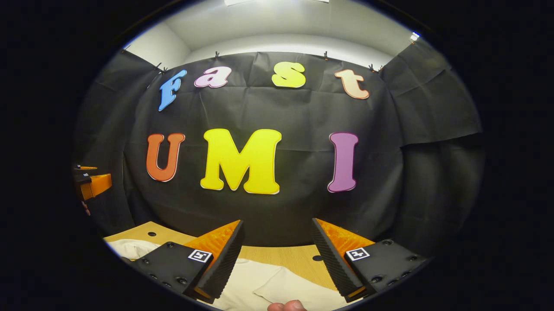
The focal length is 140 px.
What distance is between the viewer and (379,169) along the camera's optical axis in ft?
1.851

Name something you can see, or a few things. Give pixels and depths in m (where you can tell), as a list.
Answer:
- black cloth wall [303,112]: 0.605 m
- garment [268,285]

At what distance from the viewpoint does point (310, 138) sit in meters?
0.585

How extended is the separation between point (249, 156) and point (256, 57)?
2.369ft

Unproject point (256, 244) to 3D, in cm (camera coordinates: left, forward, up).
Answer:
(10.1, 54.8, -47.3)

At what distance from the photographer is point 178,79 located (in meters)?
0.593

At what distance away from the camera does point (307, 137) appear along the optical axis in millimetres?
585

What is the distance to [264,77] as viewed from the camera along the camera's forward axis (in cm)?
63.1

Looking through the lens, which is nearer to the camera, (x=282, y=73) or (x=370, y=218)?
(x=370, y=218)

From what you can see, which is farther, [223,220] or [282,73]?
[282,73]

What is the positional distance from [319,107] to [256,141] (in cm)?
35.7

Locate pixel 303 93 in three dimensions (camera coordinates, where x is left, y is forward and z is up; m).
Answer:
(-0.129, 0.623, 0.374)

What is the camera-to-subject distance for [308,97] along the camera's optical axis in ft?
2.041

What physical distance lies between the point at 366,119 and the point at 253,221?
0.794 metres

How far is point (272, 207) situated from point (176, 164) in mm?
518

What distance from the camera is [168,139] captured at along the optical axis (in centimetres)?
56.5

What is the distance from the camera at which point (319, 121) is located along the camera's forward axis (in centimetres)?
59.8
